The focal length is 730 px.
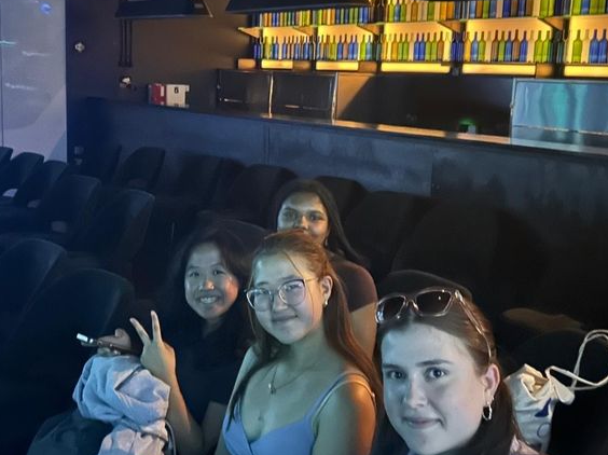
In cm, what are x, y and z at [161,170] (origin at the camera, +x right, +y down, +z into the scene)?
(-122, -48, 611)

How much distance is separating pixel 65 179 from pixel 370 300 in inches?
129

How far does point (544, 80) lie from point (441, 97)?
127 cm

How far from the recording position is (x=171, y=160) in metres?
6.53

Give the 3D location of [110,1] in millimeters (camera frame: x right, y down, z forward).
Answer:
(-2176, -2539, 7968)

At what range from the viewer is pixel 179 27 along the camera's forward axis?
8.49 metres

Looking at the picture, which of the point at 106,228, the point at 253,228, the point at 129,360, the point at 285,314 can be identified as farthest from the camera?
the point at 106,228

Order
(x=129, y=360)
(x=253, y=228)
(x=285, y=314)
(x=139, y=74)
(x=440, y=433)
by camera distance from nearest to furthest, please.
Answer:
(x=440, y=433) < (x=285, y=314) < (x=129, y=360) < (x=253, y=228) < (x=139, y=74)

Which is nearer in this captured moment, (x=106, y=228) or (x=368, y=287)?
(x=368, y=287)

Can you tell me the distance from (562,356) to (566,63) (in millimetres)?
4906

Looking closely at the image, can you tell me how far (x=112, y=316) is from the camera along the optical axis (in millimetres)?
2483

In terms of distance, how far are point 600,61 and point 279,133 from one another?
8.99 feet

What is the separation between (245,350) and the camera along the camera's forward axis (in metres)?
2.04

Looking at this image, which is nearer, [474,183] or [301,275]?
[301,275]

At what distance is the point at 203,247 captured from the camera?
2.05 meters

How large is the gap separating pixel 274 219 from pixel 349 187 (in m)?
0.99

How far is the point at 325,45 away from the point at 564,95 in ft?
11.1

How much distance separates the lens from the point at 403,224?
394 centimetres

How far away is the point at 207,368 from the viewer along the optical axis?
6.74ft

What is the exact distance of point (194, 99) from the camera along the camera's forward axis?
8.85m

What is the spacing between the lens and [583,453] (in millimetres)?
1751

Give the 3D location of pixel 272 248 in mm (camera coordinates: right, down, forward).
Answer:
(-73, 47, 1646)

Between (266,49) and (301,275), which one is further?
(266,49)
